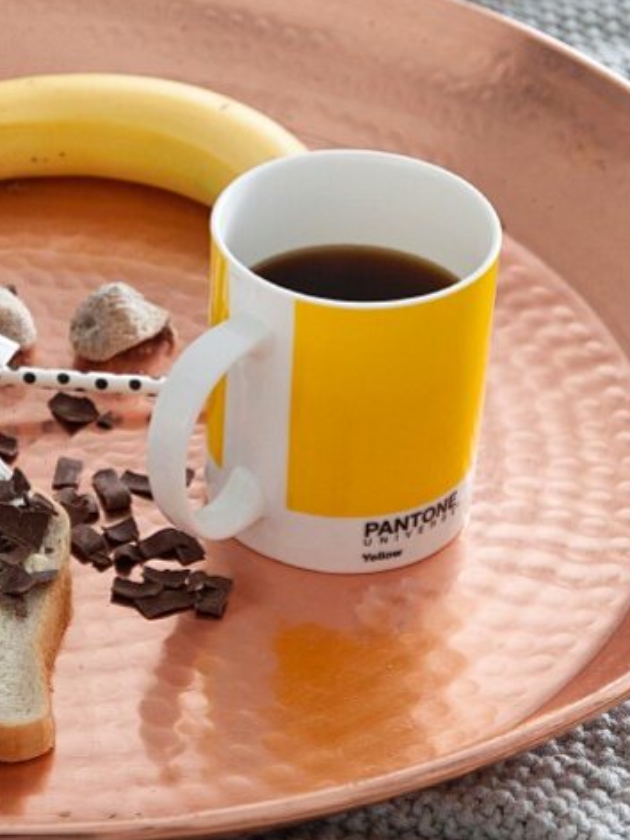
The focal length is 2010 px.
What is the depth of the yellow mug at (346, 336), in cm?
79.5
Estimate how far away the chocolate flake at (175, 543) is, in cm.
81.1
